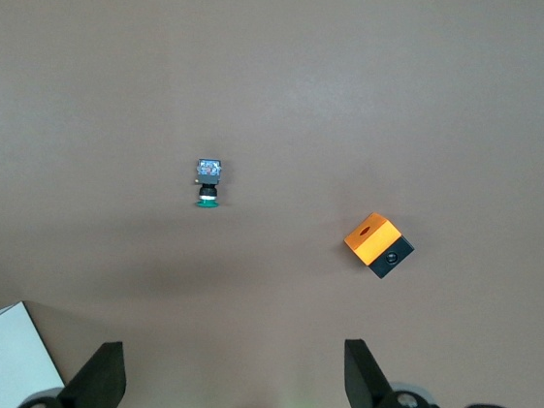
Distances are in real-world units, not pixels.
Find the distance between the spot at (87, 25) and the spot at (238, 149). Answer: 31.1cm
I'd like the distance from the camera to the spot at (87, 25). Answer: 59.3cm
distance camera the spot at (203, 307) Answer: 67.3cm
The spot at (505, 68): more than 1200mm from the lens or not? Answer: no
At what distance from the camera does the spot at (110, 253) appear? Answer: 65.2cm
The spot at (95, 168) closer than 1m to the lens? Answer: yes
